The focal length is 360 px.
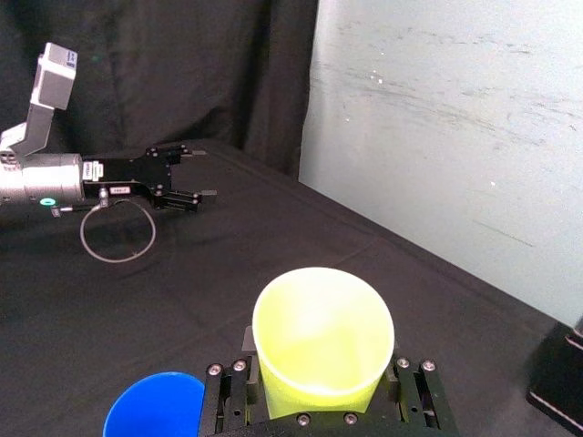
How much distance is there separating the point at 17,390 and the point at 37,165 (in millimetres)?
220

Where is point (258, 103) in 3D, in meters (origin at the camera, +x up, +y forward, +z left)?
(0.317, 0.939, 0.097)

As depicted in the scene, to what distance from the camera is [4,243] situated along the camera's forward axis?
49.2 centimetres

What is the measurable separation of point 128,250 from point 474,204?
652 millimetres

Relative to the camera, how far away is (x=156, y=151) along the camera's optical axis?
46.0 centimetres

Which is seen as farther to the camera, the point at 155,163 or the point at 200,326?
the point at 155,163

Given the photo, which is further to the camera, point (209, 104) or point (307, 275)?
point (209, 104)

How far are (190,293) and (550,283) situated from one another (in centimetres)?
64.4

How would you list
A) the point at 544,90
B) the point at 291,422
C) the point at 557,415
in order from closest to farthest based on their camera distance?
the point at 291,422 → the point at 557,415 → the point at 544,90

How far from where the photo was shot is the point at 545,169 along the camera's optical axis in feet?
2.040

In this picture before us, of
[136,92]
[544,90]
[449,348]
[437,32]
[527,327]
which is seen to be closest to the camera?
[449,348]

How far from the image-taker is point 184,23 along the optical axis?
29.70 inches

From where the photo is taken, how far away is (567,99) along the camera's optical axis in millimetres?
573

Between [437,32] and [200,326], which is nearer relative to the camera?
[200,326]

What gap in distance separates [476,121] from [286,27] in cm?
47.1

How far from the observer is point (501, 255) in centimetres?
72.0

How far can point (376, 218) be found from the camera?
37.71 inches

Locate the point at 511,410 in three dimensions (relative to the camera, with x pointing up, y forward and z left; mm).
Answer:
(-172, 329, -200)

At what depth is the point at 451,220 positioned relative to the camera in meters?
0.787

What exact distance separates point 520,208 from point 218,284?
1.879 feet

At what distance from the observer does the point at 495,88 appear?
65.1 centimetres

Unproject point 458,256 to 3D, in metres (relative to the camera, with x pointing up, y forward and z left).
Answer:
(-0.072, 0.796, -0.364)

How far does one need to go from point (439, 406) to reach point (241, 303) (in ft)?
1.023
